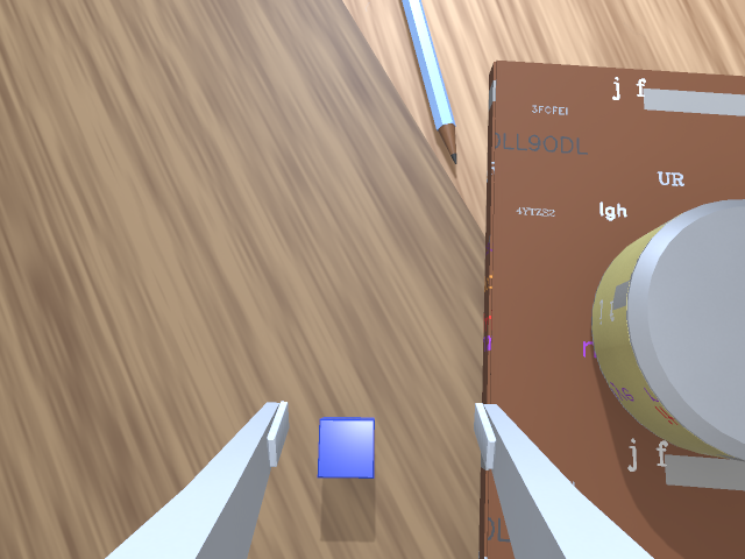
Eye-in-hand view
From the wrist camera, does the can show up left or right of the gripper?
right
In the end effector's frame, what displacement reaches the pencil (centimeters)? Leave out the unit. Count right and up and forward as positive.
2.1, 10.2, 11.0
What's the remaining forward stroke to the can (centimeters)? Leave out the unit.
1.9
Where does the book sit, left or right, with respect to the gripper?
right
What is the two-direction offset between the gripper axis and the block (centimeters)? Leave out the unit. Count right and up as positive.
-1.2, -2.6
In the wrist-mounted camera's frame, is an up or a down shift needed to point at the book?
up
